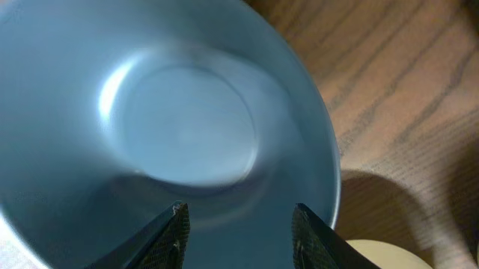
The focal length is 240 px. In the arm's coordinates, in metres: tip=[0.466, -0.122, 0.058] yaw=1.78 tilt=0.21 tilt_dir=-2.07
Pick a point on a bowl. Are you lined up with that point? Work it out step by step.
Bowl: at (163, 111)
Going straight down, the gripper lands at: (253, 161)
Offset right in the image ≈ -0.058 m
Offset up in the image ≈ 0.029 m
Image right, in the arm's axes = (cos(yaw), sin(yaw)) = (cos(1.78), sin(1.78)) = (-0.208, 0.978)
Image up, in the arm's axes = (-sin(yaw), cos(yaw)) = (-0.978, -0.208)
Move = offset right × image right + offset up × image up = -0.058 × (-0.208, 0.978) + 0.029 × (-0.978, -0.208) = (-0.016, -0.063) m
Goal = tip + move = (0.466, -0.122) + (-0.016, -0.063) = (0.450, -0.185) m
Length of the move = √((-0.016)² + (-0.063)²) = 0.065 m
Lined up (within 0.02 m)? 0.065 ≥ 0.02, so no
